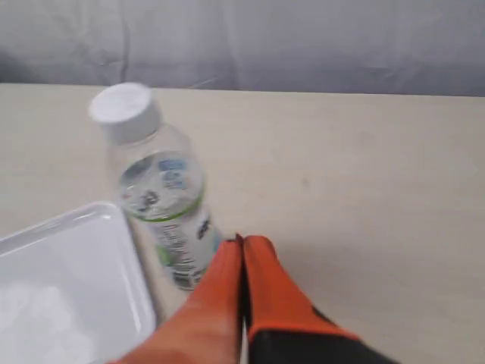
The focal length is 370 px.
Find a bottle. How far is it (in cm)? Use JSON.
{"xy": [155, 171], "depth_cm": 25.6}
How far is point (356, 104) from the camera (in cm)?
55.6
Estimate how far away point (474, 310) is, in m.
0.34
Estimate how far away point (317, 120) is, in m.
0.54
